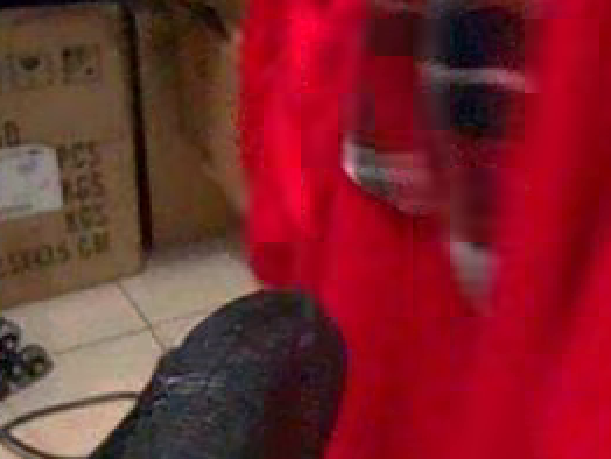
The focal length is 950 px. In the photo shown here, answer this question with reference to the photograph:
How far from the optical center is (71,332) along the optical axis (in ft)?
3.933

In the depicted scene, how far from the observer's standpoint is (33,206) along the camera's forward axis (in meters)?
1.198

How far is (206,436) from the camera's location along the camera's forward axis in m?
0.070

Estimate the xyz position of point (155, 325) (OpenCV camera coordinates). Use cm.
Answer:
(-18.2, 12.0, 120.7)

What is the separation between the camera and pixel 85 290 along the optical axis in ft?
4.184

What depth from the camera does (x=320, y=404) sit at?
93 millimetres

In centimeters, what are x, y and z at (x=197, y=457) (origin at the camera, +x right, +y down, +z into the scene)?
(-0.8, 1.6, 6.8)

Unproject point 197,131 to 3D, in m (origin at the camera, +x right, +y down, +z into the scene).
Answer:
(-0.131, -0.120, 1.220)

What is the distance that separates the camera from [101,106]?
3.862 ft

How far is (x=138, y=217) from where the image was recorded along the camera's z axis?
1262mm

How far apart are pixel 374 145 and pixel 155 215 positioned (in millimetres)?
1065

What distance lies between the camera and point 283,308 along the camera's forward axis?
9.2 centimetres

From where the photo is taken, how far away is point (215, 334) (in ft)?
0.286
